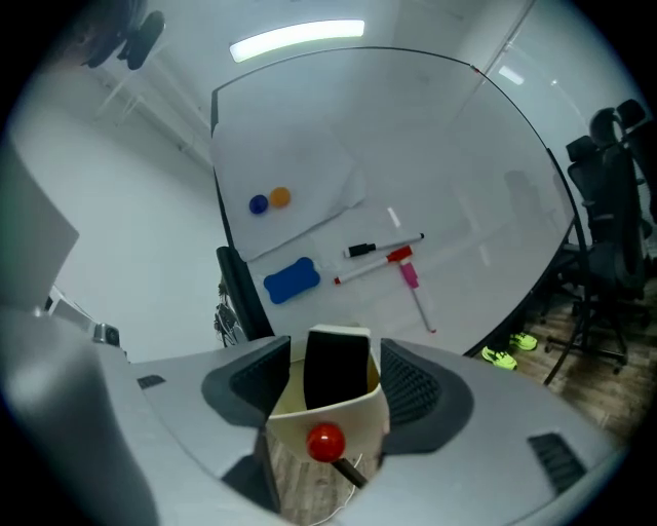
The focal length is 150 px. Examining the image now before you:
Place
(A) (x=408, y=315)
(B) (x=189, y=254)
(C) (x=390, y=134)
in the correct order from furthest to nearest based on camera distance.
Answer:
(B) (x=189, y=254)
(C) (x=390, y=134)
(A) (x=408, y=315)

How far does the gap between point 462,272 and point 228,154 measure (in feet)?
1.456

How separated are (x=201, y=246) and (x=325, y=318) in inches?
84.54

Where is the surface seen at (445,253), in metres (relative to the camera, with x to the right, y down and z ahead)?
(0.166, -0.014, 0.195)

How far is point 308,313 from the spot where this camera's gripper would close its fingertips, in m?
0.095

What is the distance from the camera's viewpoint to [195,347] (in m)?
1.026

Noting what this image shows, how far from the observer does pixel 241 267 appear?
0.207 metres

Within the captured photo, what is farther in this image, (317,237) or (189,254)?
(189,254)

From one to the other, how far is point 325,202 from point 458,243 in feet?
0.681

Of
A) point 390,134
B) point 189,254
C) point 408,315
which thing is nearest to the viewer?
point 408,315

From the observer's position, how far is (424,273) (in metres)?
0.194

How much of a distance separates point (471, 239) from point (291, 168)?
306 millimetres

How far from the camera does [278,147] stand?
0.219 metres

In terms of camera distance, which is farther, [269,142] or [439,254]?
[269,142]

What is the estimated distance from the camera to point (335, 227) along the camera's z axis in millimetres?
205

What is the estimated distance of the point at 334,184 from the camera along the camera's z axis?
0.209 meters

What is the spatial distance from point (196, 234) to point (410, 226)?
226.2 centimetres

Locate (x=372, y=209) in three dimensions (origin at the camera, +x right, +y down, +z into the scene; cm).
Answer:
(5.8, -7.5, 20.5)

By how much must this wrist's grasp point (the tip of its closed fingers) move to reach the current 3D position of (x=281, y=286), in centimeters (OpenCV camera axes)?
(-5.5, -2.3, 8.7)

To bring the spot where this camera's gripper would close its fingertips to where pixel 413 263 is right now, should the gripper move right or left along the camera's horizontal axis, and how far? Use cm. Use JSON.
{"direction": "right", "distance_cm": 11.9}

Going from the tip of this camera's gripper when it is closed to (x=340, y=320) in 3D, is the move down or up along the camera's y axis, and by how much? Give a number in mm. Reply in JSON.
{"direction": "down", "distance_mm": 22}

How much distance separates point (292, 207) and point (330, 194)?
0.056 m

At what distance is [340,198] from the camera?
20.6cm

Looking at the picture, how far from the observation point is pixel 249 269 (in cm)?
20.7

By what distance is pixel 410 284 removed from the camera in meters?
0.192

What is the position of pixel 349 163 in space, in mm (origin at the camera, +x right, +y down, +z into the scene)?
(29, -151, 212)

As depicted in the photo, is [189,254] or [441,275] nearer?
[441,275]
